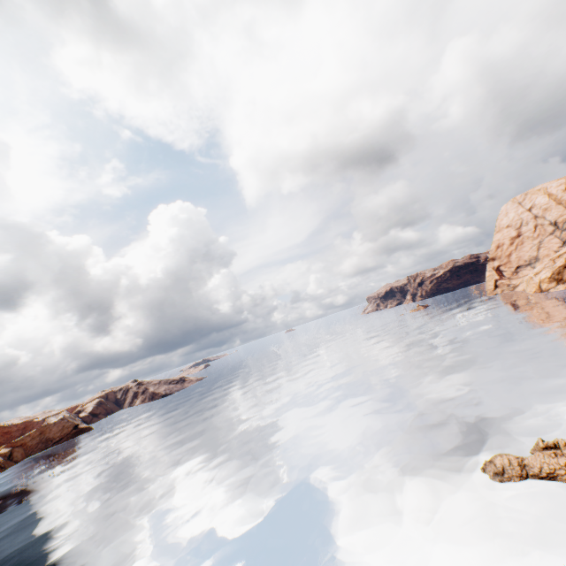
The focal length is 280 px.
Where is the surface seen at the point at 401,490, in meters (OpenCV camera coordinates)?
(7.84, 13.77, 18.80)

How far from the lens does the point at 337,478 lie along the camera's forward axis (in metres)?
22.5

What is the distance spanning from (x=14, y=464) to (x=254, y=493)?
95.8 meters

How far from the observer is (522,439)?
19641 mm

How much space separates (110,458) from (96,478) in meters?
9.32

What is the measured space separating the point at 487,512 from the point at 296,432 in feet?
72.2

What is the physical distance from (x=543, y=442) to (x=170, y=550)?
26.3m

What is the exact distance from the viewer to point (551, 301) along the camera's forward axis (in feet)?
182

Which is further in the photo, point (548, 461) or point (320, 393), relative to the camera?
point (320, 393)

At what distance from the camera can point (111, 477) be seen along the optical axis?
4109 cm

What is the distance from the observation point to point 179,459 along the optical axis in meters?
38.9

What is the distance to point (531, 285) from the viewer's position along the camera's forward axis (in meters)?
70.2

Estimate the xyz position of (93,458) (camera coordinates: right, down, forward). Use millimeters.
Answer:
(-37433, 34641, 55844)

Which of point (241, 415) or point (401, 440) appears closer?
point (401, 440)

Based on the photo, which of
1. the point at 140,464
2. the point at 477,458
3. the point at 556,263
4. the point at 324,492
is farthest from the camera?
the point at 556,263

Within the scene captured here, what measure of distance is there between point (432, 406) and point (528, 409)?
796 cm

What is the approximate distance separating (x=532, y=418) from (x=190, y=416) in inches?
2385

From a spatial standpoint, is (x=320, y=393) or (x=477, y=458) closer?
(x=477, y=458)

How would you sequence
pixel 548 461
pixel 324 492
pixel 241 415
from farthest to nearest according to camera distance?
pixel 241 415, pixel 324 492, pixel 548 461

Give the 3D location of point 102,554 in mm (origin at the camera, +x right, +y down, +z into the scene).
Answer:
(-14748, 22177, 23078)

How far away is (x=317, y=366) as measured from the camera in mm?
71000

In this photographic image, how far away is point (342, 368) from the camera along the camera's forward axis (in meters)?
59.4

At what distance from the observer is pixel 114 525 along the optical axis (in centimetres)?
2702
